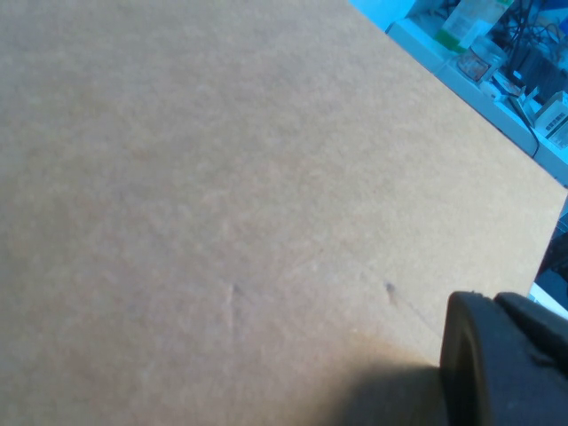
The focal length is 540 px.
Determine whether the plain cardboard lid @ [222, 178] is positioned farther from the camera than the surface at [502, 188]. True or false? false
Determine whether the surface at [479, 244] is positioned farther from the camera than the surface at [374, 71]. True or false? false
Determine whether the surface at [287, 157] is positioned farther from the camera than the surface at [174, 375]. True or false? true
